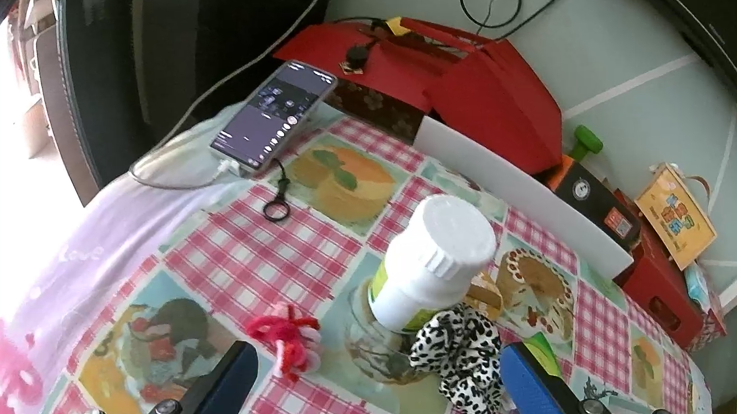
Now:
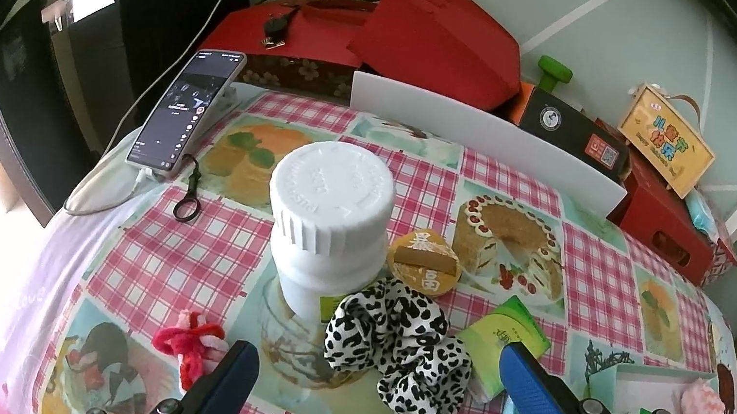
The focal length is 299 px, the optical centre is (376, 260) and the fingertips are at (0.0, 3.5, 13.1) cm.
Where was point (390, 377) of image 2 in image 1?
[450, 379]
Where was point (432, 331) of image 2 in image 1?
[492, 346]
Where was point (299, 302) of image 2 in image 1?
[393, 310]
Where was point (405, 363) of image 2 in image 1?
[466, 369]
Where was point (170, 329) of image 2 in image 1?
[271, 317]
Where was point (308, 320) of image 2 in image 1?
[387, 327]
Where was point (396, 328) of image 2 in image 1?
[465, 341]
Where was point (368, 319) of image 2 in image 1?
[451, 331]
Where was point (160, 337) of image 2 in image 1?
[258, 321]
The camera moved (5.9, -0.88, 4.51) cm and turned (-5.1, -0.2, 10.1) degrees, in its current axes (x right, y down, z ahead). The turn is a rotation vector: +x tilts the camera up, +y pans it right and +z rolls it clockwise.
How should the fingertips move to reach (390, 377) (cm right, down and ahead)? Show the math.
Same point in image 1: (450, 379)
Lens distortion: too large to triangulate
Depth ≈ 15.7 cm
Right of the camera ≈ 0.7 cm
Down from the camera ≈ 6.5 cm
Offset = (right, down, depth) - fingertips = (0.7, 6.5, 15.7) - (0.0, 3.5, 13.1) = (0.7, 3.0, 2.6) cm
Is that point where the fingertips would close? no
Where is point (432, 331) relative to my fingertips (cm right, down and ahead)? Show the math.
Same point in image 1: (492, 346)
Lens distortion: too large to triangulate
Depth ≈ 14.6 cm
Right of the camera = (x - centre x) · depth / focal length = (432 - 376) · 14.6 / 299 = 2.7 cm
Down from the camera = (y - centre y) · depth / focal length = (331 - 260) · 14.6 / 299 = 3.5 cm
Offset = (right, down, depth) - fingertips = (2.7, 3.5, 14.6) - (0.0, 3.5, 13.1) = (2.7, 0.0, 1.5) cm
Is that point where the fingertips would close? maybe
